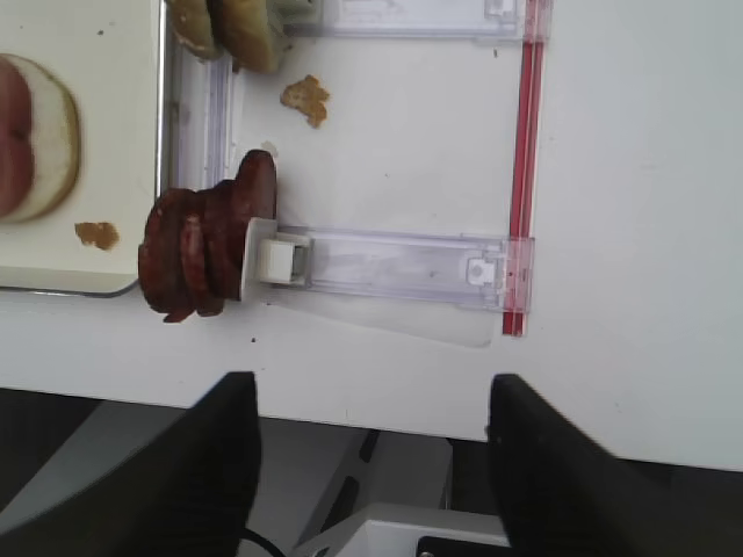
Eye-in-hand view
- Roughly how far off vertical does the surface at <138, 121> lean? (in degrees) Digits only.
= 87
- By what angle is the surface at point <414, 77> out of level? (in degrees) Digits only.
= 0
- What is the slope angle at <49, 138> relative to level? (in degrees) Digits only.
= 10
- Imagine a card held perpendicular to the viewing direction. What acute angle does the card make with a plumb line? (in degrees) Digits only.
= 81
